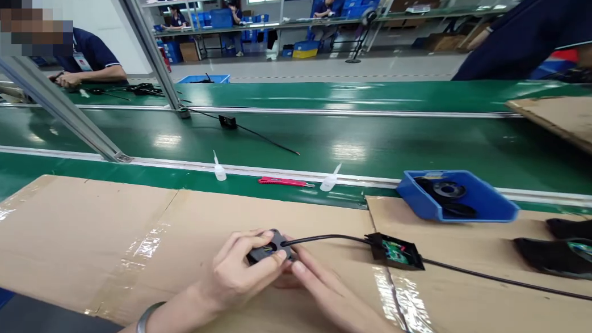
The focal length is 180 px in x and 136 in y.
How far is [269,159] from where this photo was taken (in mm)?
657

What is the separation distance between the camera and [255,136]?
64.8 cm

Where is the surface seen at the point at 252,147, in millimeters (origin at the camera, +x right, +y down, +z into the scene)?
(-160, -93, 660)

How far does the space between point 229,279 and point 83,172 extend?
1.966 ft

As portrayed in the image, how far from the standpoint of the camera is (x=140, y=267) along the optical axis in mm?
228

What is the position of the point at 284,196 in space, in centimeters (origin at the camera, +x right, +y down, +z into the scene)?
(-2.6, 8.9, 41.4)

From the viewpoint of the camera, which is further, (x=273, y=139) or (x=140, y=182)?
(x=273, y=139)

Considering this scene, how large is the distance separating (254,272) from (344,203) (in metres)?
0.29

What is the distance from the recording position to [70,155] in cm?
41.3

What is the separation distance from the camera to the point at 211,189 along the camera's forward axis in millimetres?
399

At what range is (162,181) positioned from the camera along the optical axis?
397 mm

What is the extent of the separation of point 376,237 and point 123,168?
0.64 meters

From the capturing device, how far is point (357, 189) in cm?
46.9

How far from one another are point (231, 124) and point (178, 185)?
0.37 m

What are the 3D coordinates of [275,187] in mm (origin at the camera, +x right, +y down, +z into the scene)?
(-49, 64, 427)

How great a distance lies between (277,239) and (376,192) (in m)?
0.30

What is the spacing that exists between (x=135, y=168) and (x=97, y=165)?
5.20 inches

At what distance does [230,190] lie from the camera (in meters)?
0.40

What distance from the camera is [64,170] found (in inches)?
14.21
